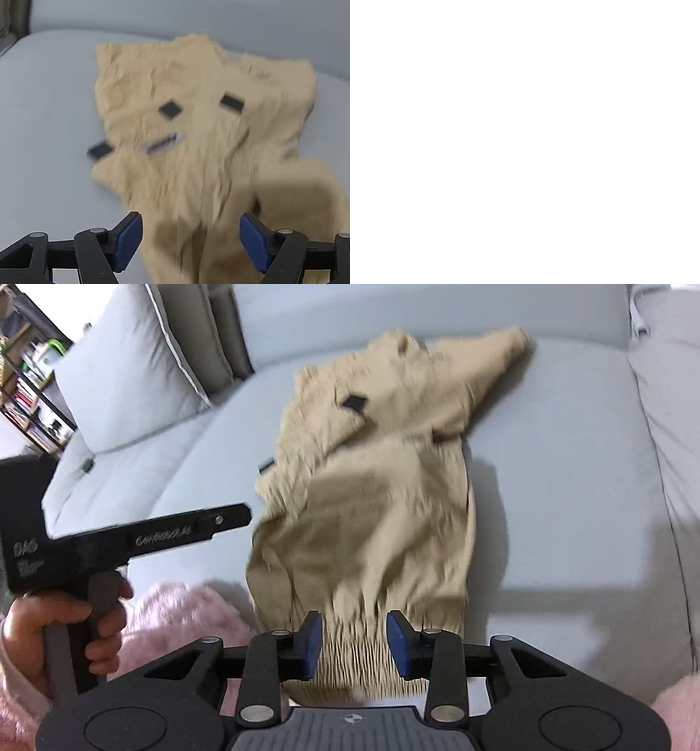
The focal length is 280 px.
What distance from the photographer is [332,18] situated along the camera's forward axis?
0.52 m

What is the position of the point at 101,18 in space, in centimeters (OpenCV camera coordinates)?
(-16.4, -27.6, 55.4)

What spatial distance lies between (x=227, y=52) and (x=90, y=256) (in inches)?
21.68

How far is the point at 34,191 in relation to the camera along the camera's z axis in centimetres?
27.0

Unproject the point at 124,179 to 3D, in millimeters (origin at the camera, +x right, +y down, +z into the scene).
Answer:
(-54, 39, 290)

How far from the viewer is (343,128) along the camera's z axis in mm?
423

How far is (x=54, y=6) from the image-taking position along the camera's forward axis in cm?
54.1

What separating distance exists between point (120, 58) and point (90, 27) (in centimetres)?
16.5

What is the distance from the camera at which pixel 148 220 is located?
0.841 ft

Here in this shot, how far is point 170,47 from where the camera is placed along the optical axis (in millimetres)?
528

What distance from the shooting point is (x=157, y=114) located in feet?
1.23

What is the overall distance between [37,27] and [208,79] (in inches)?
17.37

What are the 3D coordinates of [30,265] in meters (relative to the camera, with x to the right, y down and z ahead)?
(-0.046, 0.038, 0.072)

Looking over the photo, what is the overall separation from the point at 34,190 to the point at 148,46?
36.6cm

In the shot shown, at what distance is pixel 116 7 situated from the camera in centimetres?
54.3

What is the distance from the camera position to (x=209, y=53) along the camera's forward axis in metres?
0.49

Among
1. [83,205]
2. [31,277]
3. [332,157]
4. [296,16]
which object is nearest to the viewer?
[31,277]

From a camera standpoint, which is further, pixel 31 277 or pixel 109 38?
pixel 109 38

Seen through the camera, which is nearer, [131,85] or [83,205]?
[83,205]

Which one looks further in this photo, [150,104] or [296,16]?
[296,16]

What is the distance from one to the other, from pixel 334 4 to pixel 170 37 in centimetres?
39.3

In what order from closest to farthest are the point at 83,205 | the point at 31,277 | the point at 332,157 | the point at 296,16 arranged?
the point at 31,277
the point at 83,205
the point at 332,157
the point at 296,16

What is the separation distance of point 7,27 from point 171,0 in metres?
0.38
